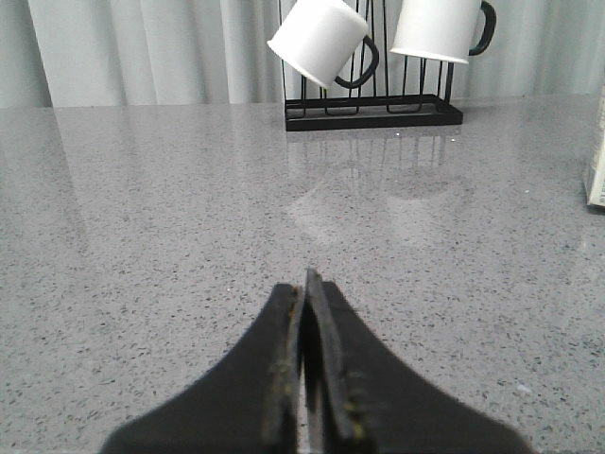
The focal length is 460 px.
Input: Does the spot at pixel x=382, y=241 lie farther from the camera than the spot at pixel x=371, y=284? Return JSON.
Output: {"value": true}
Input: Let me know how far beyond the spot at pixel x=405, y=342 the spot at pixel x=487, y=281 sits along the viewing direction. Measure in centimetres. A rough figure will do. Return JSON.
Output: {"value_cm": 5}
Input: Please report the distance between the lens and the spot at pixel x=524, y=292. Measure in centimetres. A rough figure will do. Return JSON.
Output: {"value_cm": 26}
